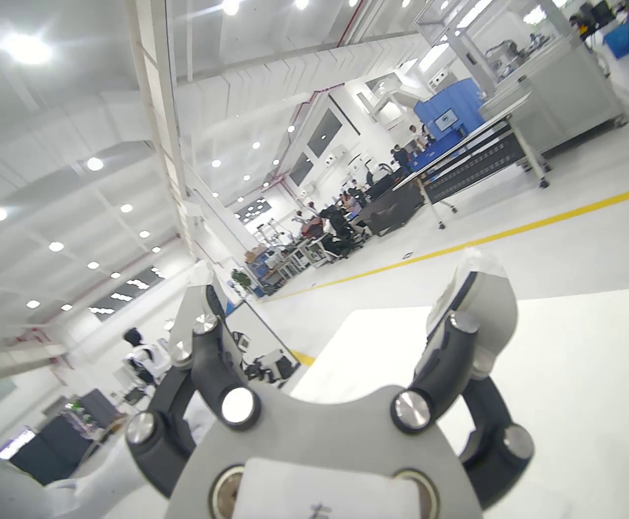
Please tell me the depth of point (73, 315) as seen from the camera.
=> 5461 mm
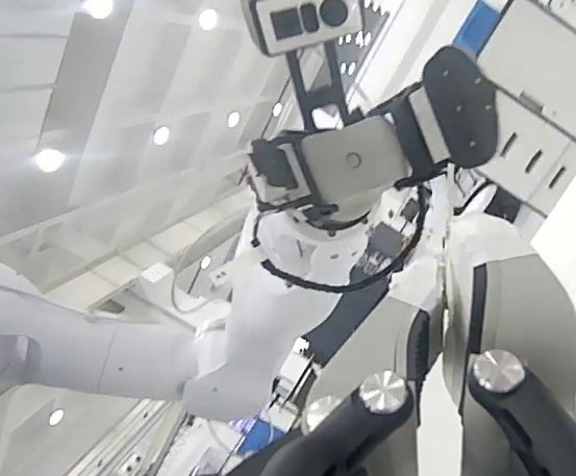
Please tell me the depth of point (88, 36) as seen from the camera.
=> 4543 mm
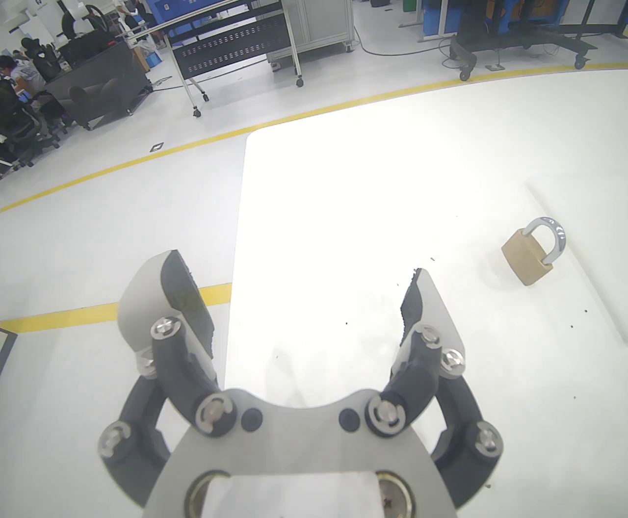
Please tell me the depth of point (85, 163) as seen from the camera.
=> 2142 mm
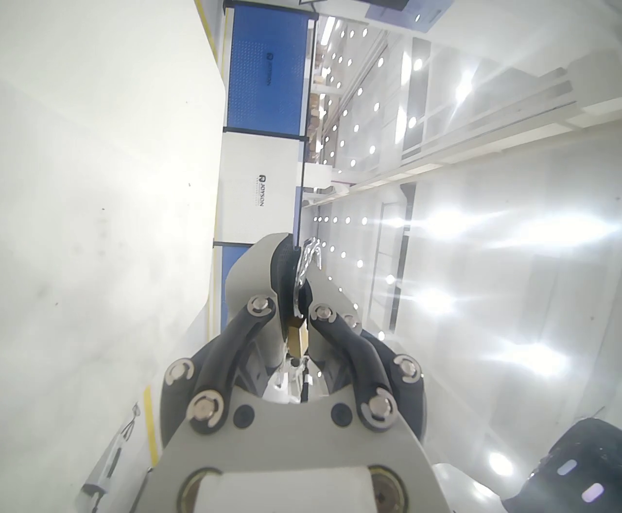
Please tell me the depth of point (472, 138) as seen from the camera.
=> 3318 mm
